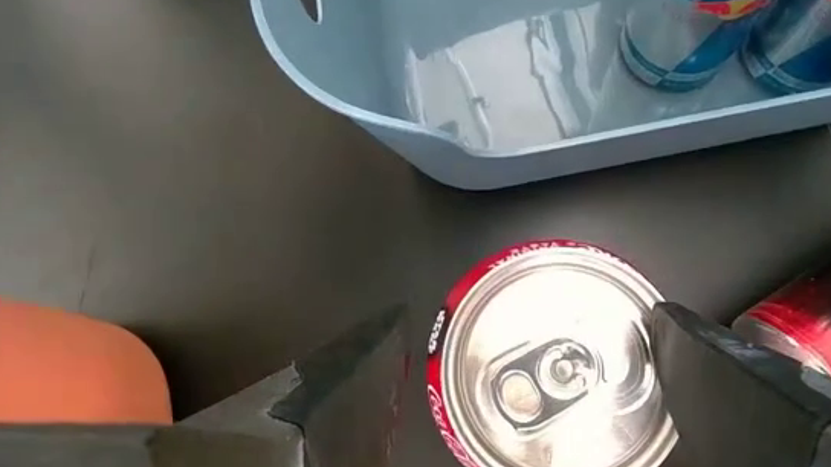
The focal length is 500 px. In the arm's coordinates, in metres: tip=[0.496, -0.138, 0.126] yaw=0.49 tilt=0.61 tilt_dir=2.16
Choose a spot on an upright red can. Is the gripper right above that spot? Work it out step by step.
Upright red can: pixel (552, 370)
Where the gripper would land: (531, 327)
Error right in the picture ≈ 0.005 m
Error up in the picture ≈ -0.010 m
Picture right, in the arm's axes = (cos(yaw), sin(yaw)) = (cos(0.49), sin(0.49)) = (0.882, 0.471)
Picture up, in the arm's axes = (-sin(yaw), cos(yaw)) = (-0.471, 0.882)
Move = error right × picture right + error up × picture up = 0.005 × (0.882, 0.471) + (-0.010) × (-0.471, 0.882) = (0.009, -0.006) m
Goal = tip + move = (0.496, -0.138) + (0.009, -0.006) = (0.505, -0.144) m
Length of the move = √(0.009² + (-0.006)²) = 0.011 m
Lined up (within 0.02 m)? 0.011 < 0.02, so yes
